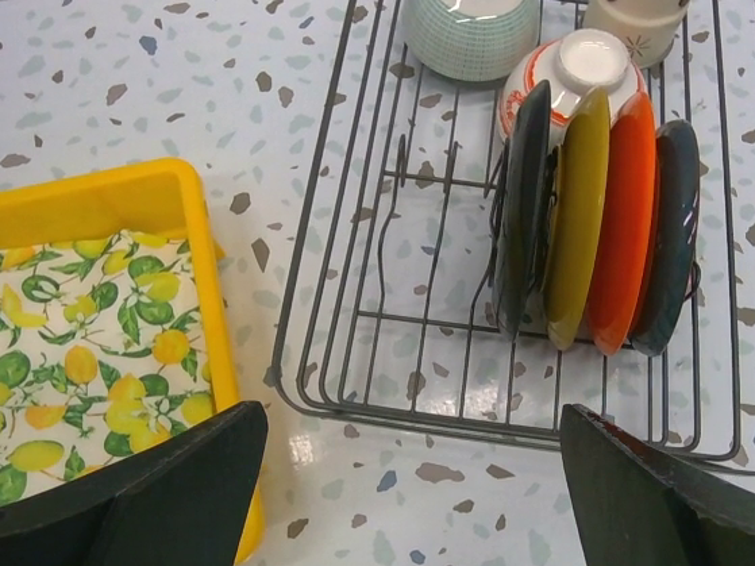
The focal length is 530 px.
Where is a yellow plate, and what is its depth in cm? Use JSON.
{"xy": [584, 161], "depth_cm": 25.2}
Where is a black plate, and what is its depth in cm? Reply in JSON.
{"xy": [527, 188], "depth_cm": 24.6}
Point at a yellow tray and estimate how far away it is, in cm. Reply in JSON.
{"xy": [154, 196], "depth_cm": 34.0}
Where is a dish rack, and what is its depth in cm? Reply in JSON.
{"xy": [388, 338], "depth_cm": 36.5}
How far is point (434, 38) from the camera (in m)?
0.39
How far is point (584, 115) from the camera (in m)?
0.26
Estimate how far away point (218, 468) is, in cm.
11.5
